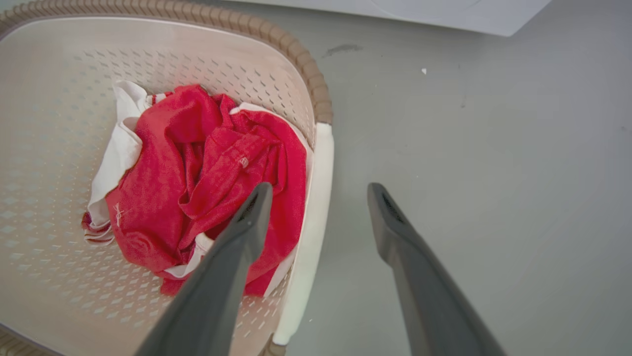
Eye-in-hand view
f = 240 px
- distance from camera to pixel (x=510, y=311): 23.6cm
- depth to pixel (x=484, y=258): 24.5cm
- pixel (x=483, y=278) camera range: 24.3cm
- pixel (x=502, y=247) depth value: 24.5cm
